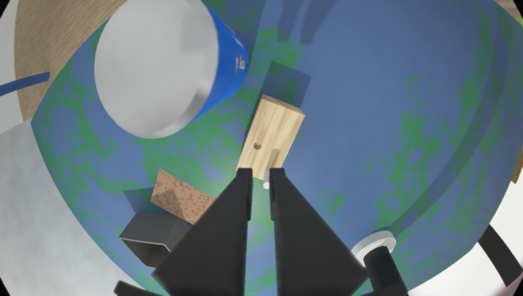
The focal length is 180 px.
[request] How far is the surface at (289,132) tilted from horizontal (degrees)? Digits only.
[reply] 0
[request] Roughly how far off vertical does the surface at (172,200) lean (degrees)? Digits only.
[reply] 78
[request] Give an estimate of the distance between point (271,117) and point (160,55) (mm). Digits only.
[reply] 103
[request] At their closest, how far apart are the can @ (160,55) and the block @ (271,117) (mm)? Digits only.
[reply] 21
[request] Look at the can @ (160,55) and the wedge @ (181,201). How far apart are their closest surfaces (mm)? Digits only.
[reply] 108
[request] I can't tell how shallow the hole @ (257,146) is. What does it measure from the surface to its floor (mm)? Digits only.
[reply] 3
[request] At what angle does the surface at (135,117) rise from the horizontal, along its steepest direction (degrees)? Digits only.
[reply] 0
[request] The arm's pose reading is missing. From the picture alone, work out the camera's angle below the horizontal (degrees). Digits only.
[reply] 66
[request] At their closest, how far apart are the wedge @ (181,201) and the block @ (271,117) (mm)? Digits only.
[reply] 70
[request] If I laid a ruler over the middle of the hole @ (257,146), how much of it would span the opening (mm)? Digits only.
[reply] 7
